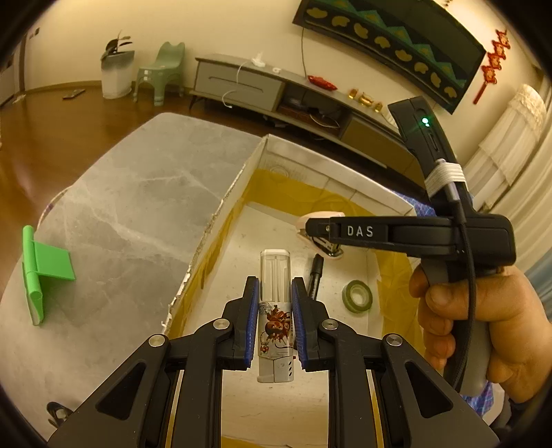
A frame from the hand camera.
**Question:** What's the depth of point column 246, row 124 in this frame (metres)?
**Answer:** About 1.43 m

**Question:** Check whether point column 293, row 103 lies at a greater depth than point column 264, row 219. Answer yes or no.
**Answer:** Yes

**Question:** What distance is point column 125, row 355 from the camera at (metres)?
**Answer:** About 0.15 m

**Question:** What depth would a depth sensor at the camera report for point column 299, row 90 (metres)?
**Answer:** About 1.39 m

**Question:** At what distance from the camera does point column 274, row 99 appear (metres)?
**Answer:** About 1.21 m

